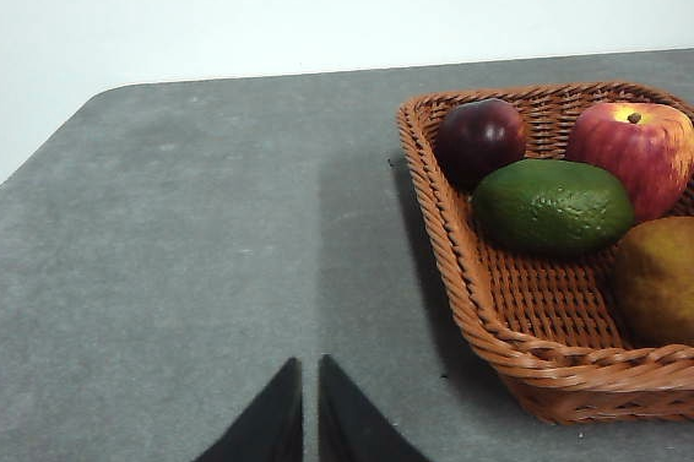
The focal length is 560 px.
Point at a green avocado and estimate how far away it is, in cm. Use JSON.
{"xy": [542, 207], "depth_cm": 29.5}
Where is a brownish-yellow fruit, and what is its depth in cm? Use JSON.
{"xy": [654, 257], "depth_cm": 24.8}
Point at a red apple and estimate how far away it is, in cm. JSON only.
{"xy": [640, 141], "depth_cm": 31.5}
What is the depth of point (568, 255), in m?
0.303
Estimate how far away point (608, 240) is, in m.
0.293
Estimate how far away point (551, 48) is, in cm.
69.8
